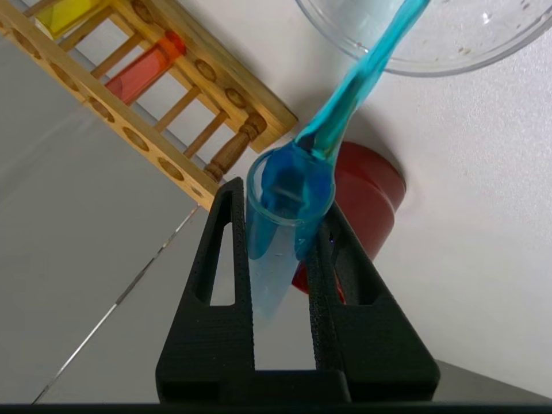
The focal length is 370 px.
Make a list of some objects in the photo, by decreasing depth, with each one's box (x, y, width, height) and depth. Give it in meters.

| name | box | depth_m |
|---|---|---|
| red test tube | [106, 30, 80, 75] | 0.247 |
| red cup | [292, 143, 114, 150] | 0.232 |

